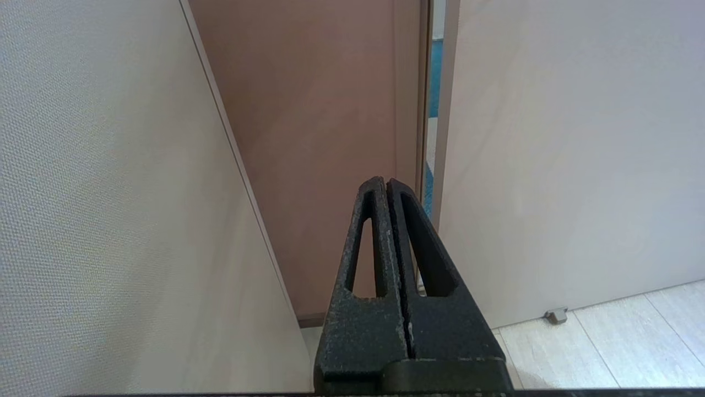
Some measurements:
**Question:** Quick check: how far is point column 283, row 248 from point column 324, row 277?
a) 135mm b) 62mm
**Answer:** a

**Question:** depth from camera for point column 291, row 46
a) 494mm b) 320mm
**Answer:** a

**Question:** Is point column 175, row 46 nearer the camera than point column 283, row 248, or is it the reverse?
a) point column 283, row 248 b) point column 175, row 46
**Answer:** b

**Question:** Determine the distance from point column 291, row 46 to point column 147, row 17.
a) 219mm b) 116mm c) 62mm d) 33mm
**Answer:** a

**Question:** What is the true 3D distance from point column 33, row 246 to point column 175, row 46?
a) 130mm b) 243mm c) 70mm d) 38mm
**Answer:** b

**Question:** Which of these is closer to the viewer: point column 33, row 246 or point column 324, row 277?
a) point column 33, row 246 b) point column 324, row 277
**Answer:** a

